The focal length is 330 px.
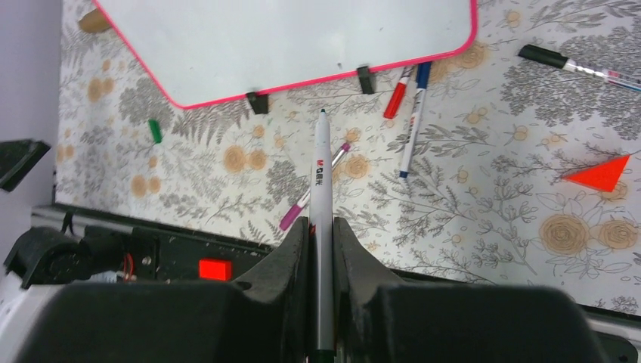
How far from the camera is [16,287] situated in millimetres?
452

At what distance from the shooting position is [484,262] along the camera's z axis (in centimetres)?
34.2

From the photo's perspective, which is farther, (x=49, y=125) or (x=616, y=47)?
(x=49, y=125)

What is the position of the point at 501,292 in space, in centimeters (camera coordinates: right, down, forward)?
(1.9, 1.1, 3.4)

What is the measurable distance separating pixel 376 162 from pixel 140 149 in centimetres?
41.8

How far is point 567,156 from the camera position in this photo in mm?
310

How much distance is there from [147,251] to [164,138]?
0.631 ft

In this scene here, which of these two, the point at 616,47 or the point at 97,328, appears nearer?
the point at 97,328

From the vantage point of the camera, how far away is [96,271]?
522 mm

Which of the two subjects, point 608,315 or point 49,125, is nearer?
point 608,315

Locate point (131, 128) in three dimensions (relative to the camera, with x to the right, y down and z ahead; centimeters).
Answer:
(-33.8, -9.9, 57.1)

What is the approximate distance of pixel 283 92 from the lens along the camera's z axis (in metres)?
0.44

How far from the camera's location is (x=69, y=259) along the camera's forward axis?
1.550 feet

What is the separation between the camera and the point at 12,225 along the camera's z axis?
0.69 metres

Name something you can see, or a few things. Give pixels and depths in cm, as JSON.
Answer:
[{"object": "floral counter", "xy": [491, 204], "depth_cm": 33.8}, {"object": "large glossy white pink-framed whiteboard", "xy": [287, 45], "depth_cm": 36.9}, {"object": "slim white marker pen", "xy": [322, 170], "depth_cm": 15.2}]

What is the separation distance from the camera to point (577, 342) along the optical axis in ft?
0.10

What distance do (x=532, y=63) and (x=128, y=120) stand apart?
2.003 feet

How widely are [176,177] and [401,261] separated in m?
0.37
